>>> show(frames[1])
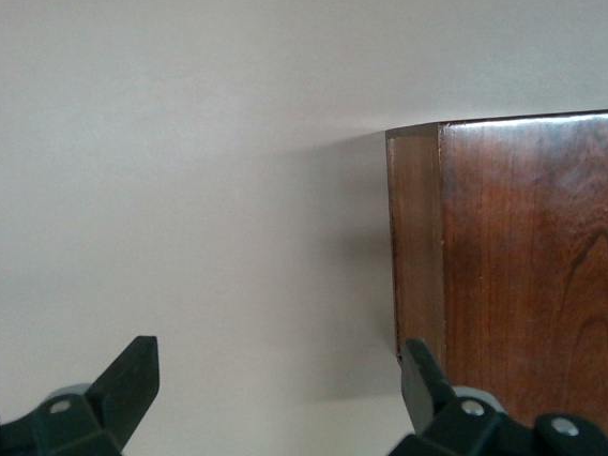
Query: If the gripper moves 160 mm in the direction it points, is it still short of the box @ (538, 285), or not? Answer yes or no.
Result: Yes.
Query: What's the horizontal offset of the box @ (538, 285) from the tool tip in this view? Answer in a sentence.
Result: The sideways correction needed to align the end effector with the box @ (538, 285) is 241 mm to the right.
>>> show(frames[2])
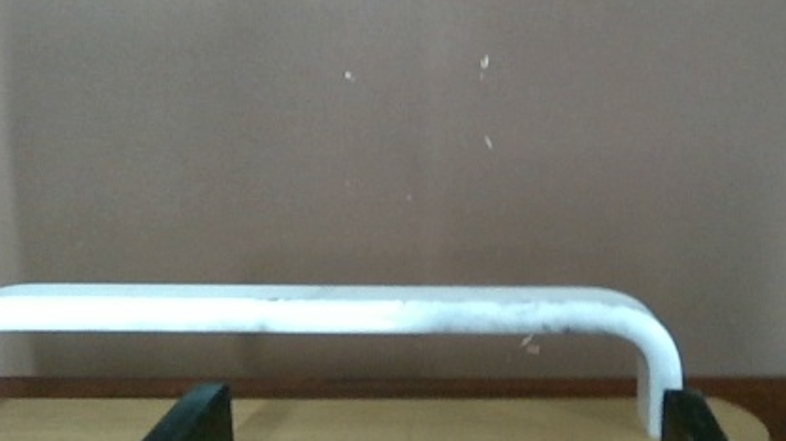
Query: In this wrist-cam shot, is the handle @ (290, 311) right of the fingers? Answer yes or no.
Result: No.
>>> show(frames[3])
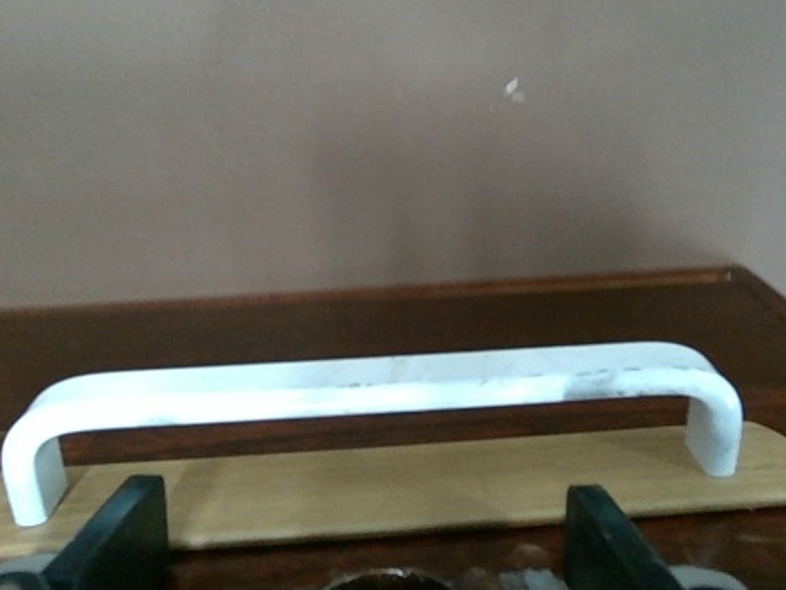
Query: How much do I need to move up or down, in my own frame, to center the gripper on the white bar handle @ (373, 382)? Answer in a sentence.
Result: In the gripper's frame, the white bar handle @ (373, 382)'s up/down displacement from the approach line is 35 mm up.
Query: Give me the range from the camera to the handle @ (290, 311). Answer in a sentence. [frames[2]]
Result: From the lens, the handle @ (290, 311) is about 179 mm away.
